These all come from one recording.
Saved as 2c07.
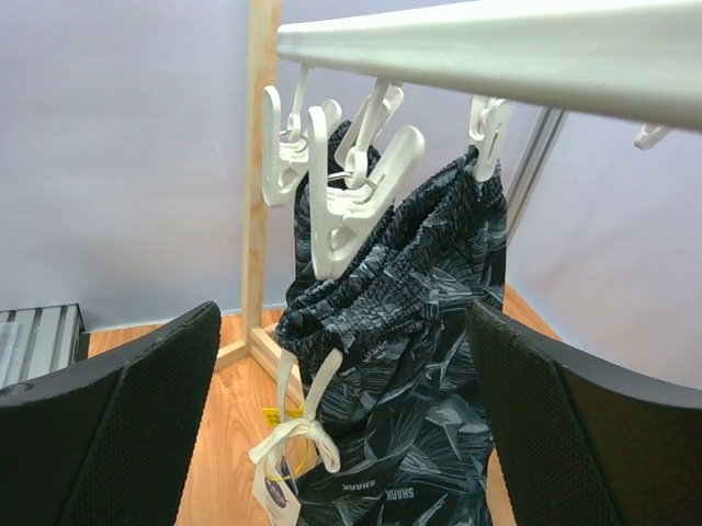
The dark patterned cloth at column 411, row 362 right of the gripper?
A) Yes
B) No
A)

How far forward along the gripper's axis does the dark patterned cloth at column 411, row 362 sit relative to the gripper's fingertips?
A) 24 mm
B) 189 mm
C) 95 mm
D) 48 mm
D)

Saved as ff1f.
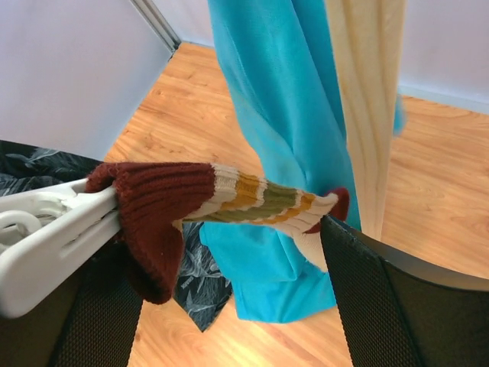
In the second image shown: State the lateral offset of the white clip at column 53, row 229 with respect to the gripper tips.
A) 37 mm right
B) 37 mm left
B)

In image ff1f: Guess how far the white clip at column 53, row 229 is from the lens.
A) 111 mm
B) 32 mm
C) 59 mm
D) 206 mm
C)

